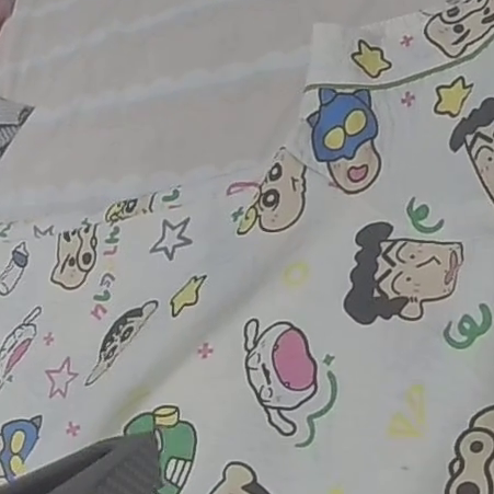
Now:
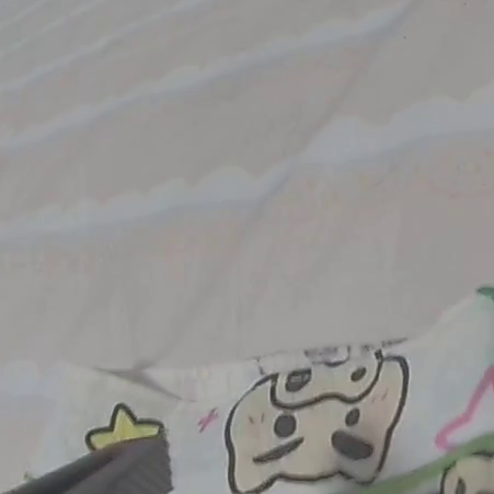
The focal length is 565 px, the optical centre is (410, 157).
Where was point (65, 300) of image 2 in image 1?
[262, 26]
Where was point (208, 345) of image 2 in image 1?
[381, 15]
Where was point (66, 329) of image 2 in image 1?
[269, 37]
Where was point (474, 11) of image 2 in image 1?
out of view
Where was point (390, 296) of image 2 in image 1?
out of view
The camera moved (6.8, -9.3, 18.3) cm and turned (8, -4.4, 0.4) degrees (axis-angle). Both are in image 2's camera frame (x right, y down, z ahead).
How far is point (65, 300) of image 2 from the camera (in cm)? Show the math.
Same point in image 1: (262, 26)
Lens distortion: too large to triangulate
Estimated depth ~ 20.4 cm
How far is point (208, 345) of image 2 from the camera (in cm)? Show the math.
Same point in image 1: (381, 15)
Lens distortion: too large to triangulate
Estimated depth ~ 15.8 cm
